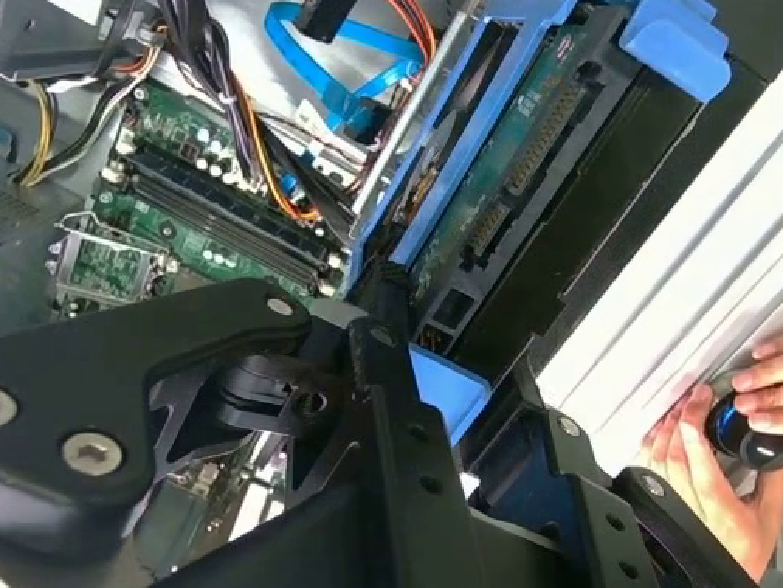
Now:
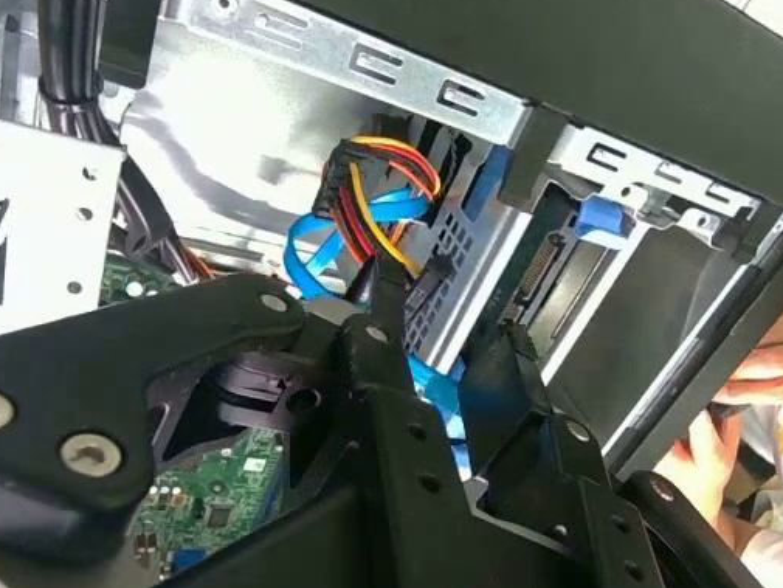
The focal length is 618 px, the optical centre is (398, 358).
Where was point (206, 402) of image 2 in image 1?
on the gripper
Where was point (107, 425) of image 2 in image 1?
on the gripper
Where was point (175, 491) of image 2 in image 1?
hidden
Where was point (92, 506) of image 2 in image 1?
on the gripper
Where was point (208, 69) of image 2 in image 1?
out of view
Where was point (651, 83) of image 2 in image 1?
out of view
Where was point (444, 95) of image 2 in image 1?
out of view
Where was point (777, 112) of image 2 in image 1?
out of view
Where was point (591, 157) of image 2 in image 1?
out of view
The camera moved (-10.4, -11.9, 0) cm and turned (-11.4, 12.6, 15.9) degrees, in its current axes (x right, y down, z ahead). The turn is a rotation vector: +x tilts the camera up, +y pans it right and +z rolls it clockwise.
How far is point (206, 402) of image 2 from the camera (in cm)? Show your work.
Same point in image 1: it moves with the camera, so can't triangulate
Estimated depth: about 10.5 cm
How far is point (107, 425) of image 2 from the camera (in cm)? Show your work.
Same point in image 1: it moves with the camera, so can't triangulate
Estimated depth: about 6.9 cm
